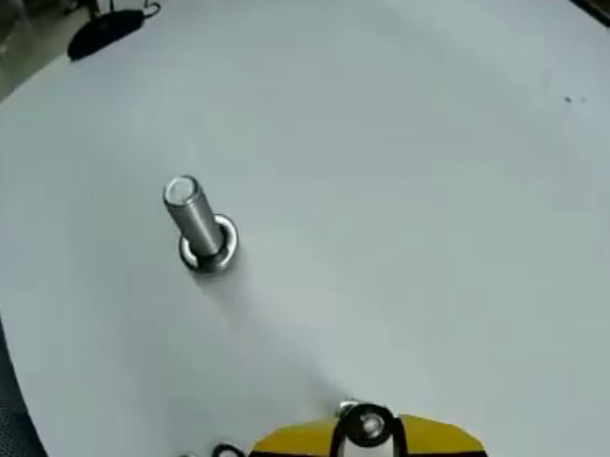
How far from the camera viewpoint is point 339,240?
215 millimetres

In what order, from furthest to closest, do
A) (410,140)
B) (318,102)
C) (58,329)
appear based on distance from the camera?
1. (318,102)
2. (410,140)
3. (58,329)

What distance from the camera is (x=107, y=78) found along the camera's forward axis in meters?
0.320

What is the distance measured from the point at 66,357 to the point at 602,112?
0.606 meters

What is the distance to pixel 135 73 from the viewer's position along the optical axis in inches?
12.50

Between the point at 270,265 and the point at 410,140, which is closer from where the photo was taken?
the point at 270,265

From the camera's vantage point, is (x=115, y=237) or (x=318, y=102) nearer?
(x=115, y=237)

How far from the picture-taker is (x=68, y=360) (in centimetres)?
17.7

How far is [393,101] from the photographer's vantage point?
283 mm

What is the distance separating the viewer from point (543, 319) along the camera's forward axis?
18.6cm

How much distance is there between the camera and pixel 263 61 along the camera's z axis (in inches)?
12.33

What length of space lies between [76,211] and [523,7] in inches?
29.39

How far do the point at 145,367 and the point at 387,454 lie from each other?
14.5cm

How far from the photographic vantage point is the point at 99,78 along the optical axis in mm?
322

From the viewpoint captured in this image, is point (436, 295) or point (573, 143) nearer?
point (436, 295)

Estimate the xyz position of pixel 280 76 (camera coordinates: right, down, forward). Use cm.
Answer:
(-2.6, -14.0, 30.0)

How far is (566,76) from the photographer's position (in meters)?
0.344

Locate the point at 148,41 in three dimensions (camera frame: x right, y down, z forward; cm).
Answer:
(-19.7, -23.1, 35.2)

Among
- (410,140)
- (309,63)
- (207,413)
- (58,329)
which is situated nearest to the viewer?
(207,413)

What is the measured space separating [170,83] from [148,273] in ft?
0.651

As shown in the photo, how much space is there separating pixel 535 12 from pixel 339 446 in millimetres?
749

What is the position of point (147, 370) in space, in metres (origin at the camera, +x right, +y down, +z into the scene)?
(-0.095, 0.079, 0.176)

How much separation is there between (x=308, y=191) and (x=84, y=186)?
184 millimetres
